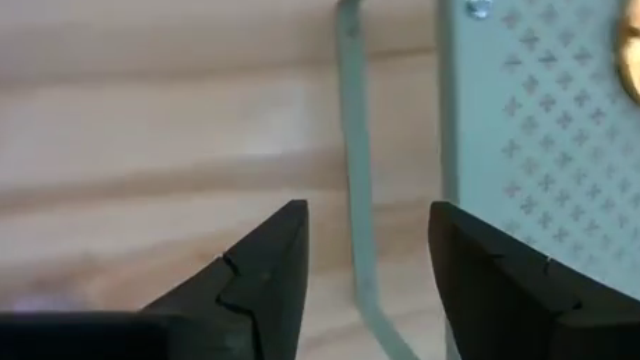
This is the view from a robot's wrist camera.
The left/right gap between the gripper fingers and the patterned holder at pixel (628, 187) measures 12.4 cm to the right.
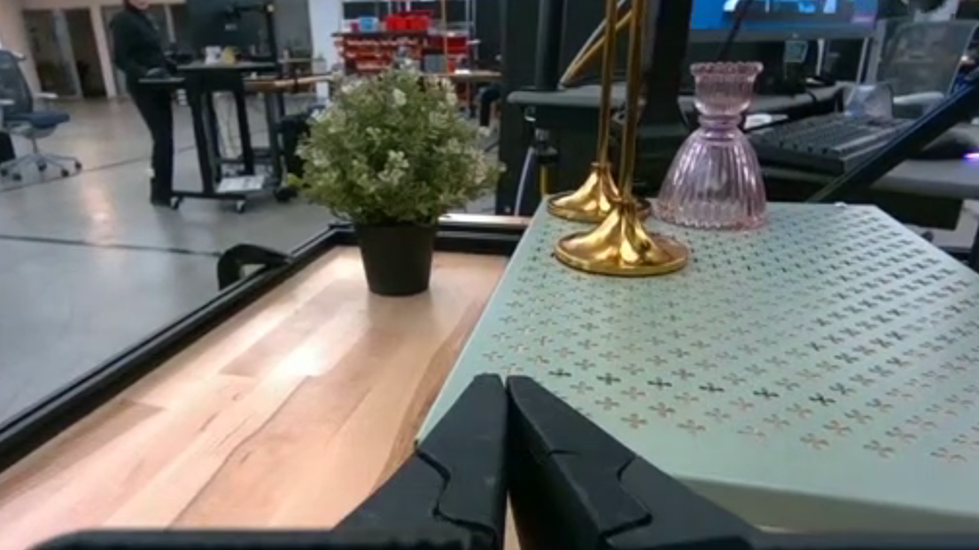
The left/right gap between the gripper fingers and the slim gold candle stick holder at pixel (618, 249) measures 7.2 cm to the right.
